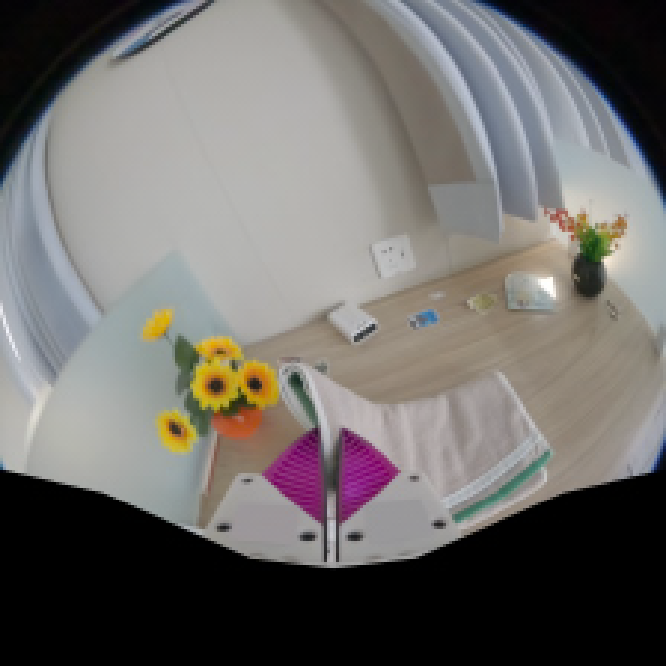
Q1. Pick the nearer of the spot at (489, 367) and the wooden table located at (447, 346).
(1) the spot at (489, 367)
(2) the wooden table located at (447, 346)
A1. 1

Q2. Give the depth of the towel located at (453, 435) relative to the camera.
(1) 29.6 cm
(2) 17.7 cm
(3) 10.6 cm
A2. 1

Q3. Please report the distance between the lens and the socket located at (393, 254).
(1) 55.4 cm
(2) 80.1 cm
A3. 1

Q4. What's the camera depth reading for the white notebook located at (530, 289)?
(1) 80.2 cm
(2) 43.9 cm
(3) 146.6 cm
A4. 2

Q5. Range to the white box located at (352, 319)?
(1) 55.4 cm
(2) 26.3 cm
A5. 1

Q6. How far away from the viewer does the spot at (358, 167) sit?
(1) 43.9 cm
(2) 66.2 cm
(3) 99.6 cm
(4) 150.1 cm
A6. 1

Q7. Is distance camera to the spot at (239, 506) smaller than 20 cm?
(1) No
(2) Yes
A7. 2

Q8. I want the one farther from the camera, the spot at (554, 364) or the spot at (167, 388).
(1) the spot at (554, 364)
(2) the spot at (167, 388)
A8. 2

